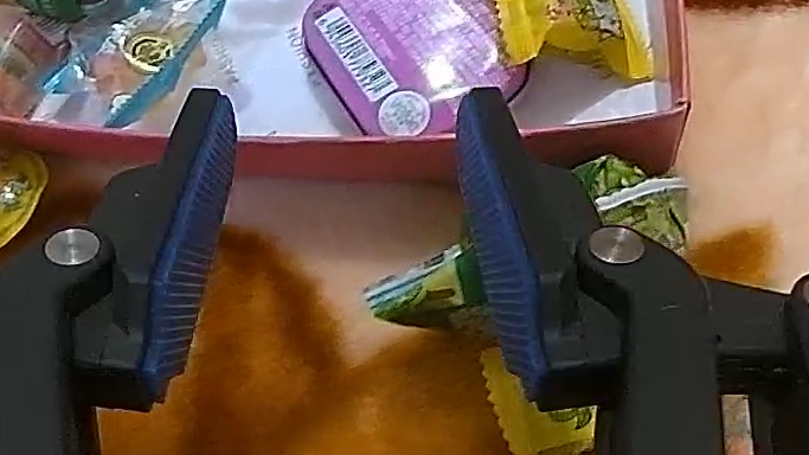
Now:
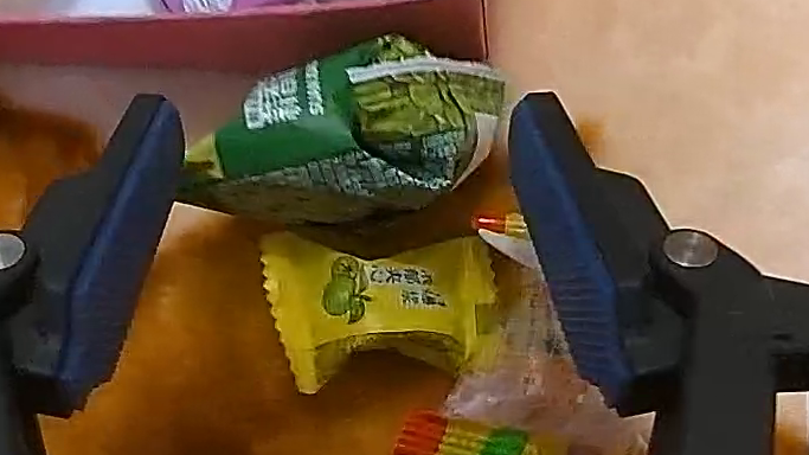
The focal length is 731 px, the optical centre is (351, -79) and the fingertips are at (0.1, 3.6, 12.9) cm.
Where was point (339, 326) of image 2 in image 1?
[564, 432]
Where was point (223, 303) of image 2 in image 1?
[427, 412]
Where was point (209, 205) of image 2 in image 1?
[422, 325]
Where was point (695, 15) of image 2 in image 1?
out of view
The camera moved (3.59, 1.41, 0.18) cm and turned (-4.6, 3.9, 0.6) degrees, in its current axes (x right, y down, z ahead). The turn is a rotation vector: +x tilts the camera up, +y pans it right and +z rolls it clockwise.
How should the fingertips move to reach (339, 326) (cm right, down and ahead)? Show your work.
Same point in image 1: (564, 432)
Lens distortion: too large to triangulate
Depth ≈ 11.8 cm
Right of the camera ≈ -0.2 cm
Down from the camera ≈ 7.3 cm
From the fingertips = (right, down, depth) - fingertips = (-0.2, 7.3, 11.8) - (0.1, 3.6, 12.9) = (-0.3, 3.7, -1.1) cm
Is that point where the fingertips would close? no
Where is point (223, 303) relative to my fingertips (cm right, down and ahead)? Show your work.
Same point in image 1: (427, 412)
Lens distortion: too large to triangulate
Depth ≈ 14.2 cm
Right of the camera ≈ -2.8 cm
Down from the camera ≈ 8.3 cm
From the fingertips = (right, down, depth) - fingertips = (-2.8, 8.3, 14.2) - (0.1, 3.6, 12.9) = (-2.9, 4.7, 1.3) cm
Is that point where the fingertips would close? no
